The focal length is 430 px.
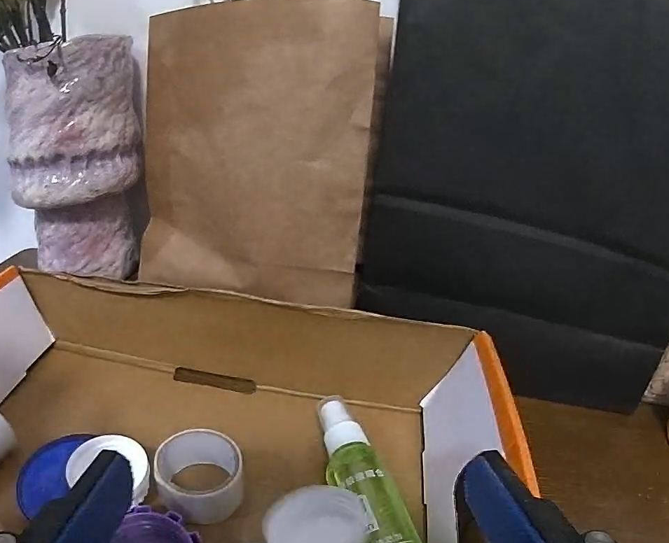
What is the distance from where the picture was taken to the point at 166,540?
5.94 inches

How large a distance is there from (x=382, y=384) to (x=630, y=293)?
0.626 feet

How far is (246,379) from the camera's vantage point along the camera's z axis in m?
0.273

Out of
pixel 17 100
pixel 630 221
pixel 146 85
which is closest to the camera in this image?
pixel 630 221

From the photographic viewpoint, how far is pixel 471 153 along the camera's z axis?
250 millimetres

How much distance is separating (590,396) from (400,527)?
0.709ft

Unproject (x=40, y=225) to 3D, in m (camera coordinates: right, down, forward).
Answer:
(-0.266, -0.051, 0.327)

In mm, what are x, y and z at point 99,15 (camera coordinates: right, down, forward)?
(-231, -277, 339)

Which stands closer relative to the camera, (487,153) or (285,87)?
(487,153)

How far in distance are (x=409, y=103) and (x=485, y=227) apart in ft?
0.294

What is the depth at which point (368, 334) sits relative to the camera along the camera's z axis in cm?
24.6

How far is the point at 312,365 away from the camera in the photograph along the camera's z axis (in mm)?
260

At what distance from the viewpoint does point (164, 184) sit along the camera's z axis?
0.355 metres

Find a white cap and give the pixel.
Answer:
(312, 529)

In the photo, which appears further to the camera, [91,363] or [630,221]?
[91,363]

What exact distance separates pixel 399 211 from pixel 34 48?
0.303m

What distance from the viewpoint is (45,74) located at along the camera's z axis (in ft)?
0.842

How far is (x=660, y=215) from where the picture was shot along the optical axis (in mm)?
230

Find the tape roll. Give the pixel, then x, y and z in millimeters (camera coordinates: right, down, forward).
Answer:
(200, 475), at (-70, 106, 199)

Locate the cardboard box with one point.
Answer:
(237, 346)
